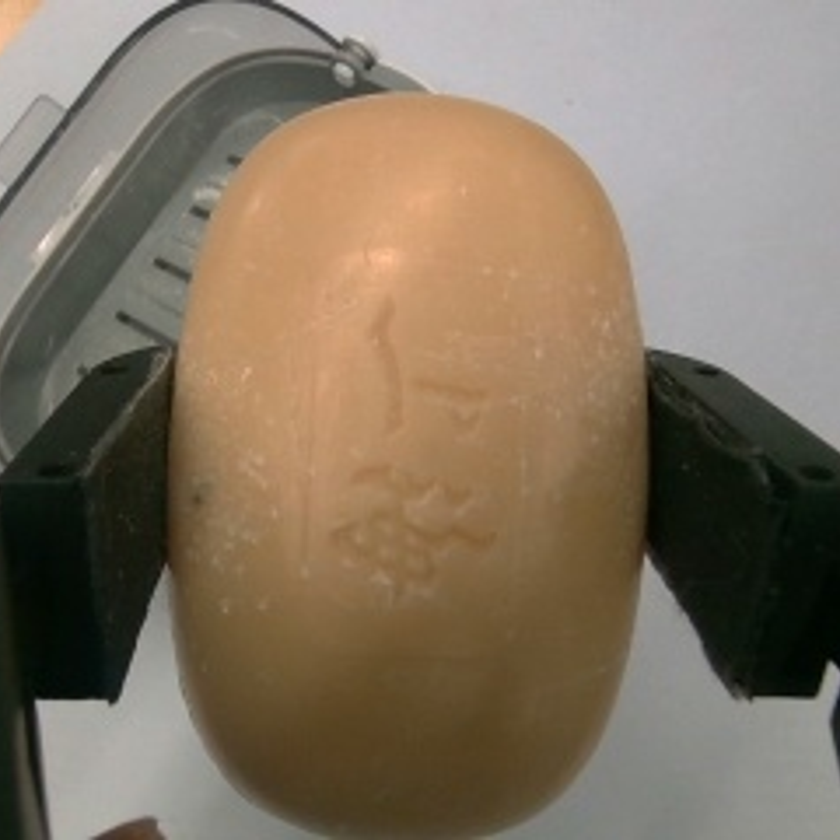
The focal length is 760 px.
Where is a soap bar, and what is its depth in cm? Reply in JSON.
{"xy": [407, 435], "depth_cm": 8.1}
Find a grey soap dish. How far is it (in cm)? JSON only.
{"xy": [68, 285], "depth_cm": 18.1}
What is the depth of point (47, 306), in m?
0.179
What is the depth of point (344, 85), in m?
0.179
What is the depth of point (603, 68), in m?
0.226
